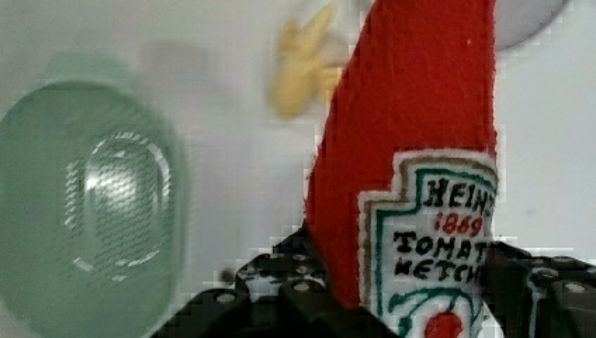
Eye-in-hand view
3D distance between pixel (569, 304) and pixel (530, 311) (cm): 2.0
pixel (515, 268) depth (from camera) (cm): 12.7
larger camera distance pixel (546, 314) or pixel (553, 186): pixel (553, 186)
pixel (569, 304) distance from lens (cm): 9.9
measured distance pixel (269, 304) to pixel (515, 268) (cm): 7.3
